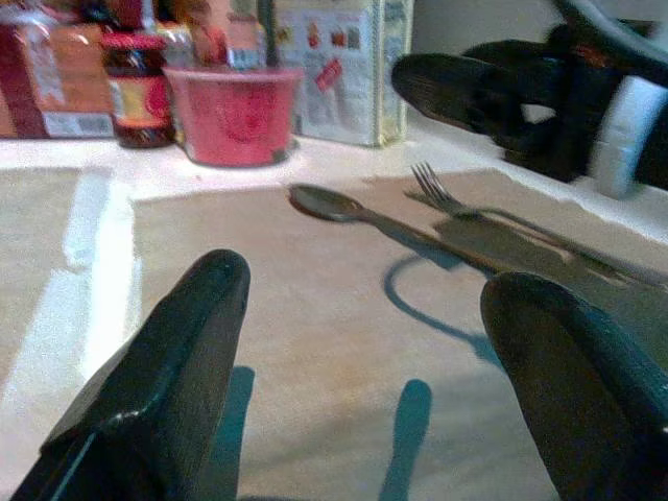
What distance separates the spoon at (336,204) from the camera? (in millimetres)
312 millimetres
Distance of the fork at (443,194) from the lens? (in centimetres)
35.1 centimetres
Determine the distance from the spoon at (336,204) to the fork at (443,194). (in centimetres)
9.6 centimetres
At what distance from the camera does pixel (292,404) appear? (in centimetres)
15.5 centimetres
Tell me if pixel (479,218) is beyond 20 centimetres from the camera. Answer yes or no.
yes
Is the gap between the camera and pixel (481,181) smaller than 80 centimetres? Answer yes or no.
yes
